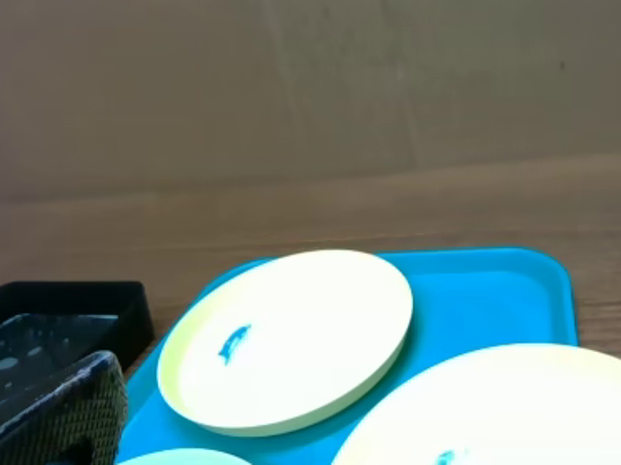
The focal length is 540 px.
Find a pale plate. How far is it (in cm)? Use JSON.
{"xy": [282, 347], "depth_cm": 39.5}
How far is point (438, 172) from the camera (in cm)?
62.8
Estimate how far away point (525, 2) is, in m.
0.54
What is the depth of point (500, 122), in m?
0.60
